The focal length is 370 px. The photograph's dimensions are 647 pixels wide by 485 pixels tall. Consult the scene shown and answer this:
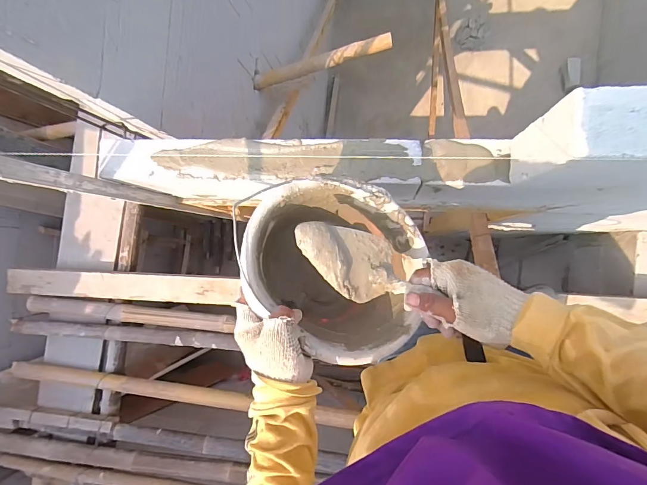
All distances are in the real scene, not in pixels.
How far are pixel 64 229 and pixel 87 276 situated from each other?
22.4 cm

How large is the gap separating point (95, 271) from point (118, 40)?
101.6 cm

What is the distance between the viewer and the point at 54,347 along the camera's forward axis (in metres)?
1.481

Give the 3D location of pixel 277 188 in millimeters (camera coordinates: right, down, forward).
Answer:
(-55, -66, 452)

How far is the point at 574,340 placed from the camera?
34.0cm

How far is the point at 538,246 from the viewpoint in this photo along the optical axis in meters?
1.970

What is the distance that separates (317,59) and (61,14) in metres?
0.957

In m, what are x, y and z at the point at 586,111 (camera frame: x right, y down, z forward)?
(0.276, -0.137, 0.390)

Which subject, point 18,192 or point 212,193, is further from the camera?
point 18,192

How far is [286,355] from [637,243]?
4.711ft

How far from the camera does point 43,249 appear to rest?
1825 millimetres

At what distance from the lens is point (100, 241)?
4.791 ft

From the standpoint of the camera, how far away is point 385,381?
1.728ft

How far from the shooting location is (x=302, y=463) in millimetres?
401

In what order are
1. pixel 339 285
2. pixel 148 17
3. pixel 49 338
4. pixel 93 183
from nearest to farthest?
pixel 339 285 < pixel 93 183 < pixel 148 17 < pixel 49 338

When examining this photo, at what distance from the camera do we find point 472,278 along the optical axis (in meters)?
0.396

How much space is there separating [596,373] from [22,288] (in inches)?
70.06

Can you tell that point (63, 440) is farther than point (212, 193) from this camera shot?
Yes

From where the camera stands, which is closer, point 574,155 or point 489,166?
point 574,155

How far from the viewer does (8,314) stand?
169.6 centimetres

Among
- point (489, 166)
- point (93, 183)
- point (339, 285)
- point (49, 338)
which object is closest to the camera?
point (339, 285)

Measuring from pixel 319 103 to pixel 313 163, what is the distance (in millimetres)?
2177

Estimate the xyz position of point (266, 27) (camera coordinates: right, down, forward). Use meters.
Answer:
(-0.226, -0.848, 1.464)
